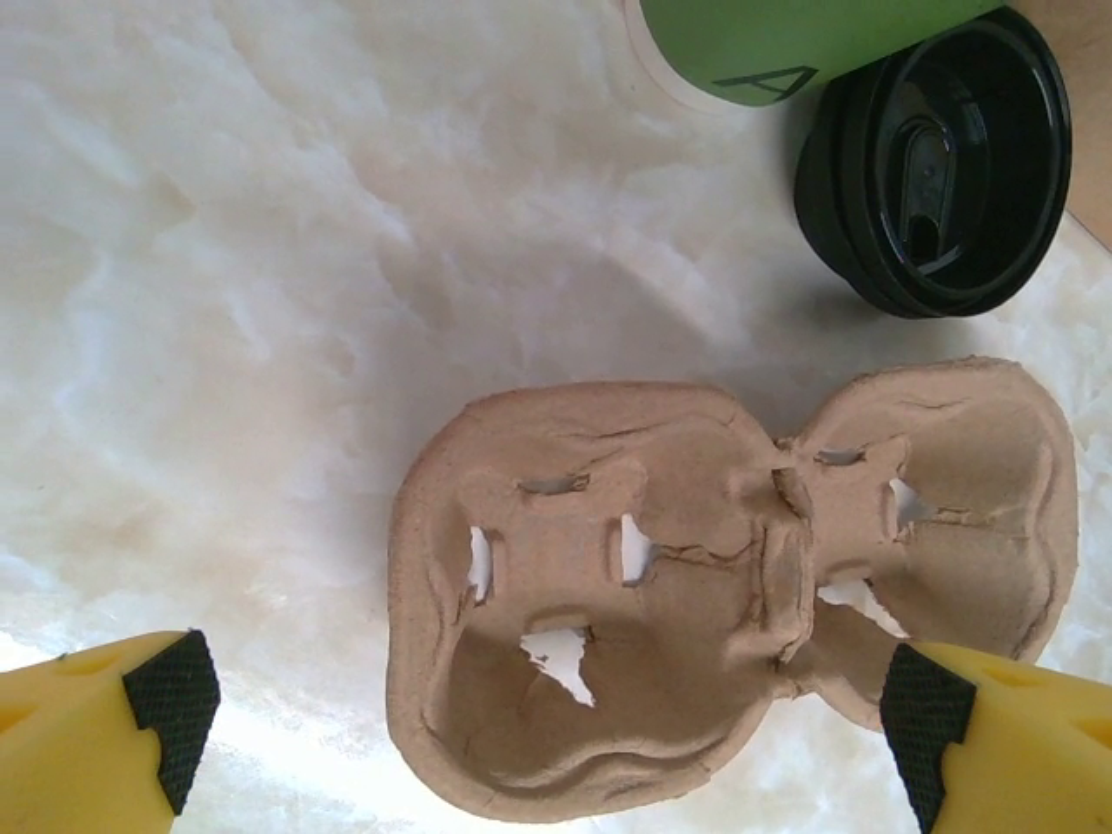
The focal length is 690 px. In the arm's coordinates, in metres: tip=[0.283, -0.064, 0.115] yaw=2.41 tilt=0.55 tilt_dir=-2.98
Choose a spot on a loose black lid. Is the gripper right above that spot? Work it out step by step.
Loose black lid: pixel (930, 165)
Going straight down, the gripper lands at: (451, 569)
Error right in the picture: about 0.160 m
Error up in the picture: about 0.112 m
Picture right, in the arm's axes = (cos(yaw), sin(yaw)) = (cos(2.41), sin(2.41)) = (-0.744, 0.668)
Picture up, in the arm's axes = (-sin(yaw), cos(yaw)) = (-0.668, -0.744)
Move = error right * picture right + error up * picture up = 0.160 * (-0.744, 0.668) + 0.112 * (-0.668, -0.744) = (-0.194, 0.024) m
Target = tip + move = (0.283, -0.064) + (-0.194, 0.024) = (0.089, -0.040) m
Distance to move = sqrt((-0.194)^2 + 0.024^2) = 0.195 m
Lined up (within 0.02 m)? 0.195 >= 0.02, so no
